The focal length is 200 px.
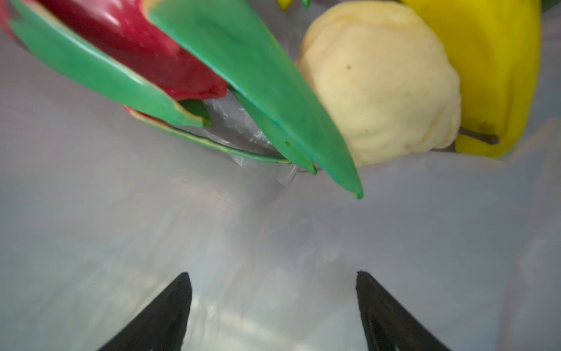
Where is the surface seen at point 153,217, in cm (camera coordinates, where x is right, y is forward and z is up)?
(-9.6, 15.7, -3.5)

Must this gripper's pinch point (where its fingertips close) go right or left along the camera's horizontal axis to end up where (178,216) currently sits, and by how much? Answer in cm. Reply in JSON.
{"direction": "left", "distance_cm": 7.4}

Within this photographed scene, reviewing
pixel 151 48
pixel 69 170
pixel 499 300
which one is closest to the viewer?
pixel 151 48

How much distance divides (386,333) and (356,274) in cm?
7.6

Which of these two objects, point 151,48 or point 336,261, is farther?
point 336,261

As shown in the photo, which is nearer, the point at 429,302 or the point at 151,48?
the point at 151,48

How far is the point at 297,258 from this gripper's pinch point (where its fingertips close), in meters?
0.059

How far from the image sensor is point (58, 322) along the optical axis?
0.177 m

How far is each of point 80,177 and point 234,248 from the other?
137 millimetres

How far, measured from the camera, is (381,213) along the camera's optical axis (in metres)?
0.139

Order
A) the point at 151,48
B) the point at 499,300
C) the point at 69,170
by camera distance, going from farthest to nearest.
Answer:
the point at 69,170, the point at 499,300, the point at 151,48

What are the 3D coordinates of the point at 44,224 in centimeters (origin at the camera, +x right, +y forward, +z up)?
(-19.6, 16.8, -4.4)

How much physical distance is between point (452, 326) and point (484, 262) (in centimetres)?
4.9

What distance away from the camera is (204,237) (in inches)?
6.09

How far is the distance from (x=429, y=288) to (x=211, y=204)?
0.169m

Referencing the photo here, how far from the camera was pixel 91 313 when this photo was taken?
0.569 feet

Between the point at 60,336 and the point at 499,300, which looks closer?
the point at 499,300

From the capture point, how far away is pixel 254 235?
15.0 cm

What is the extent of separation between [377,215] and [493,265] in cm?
8.4

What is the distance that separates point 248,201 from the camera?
0.148 meters

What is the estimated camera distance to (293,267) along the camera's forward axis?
0.150m

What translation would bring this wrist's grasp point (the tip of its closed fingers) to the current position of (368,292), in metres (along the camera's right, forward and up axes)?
(0.041, -0.011, 0.002)

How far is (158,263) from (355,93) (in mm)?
182

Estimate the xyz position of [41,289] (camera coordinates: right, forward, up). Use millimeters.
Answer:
(-208, 176, -100)

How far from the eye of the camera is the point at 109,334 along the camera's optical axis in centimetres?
17.3

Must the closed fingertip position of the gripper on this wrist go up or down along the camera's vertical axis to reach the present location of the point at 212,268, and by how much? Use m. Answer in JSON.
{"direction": "down", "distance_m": 0.023}

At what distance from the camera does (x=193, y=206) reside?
153 mm
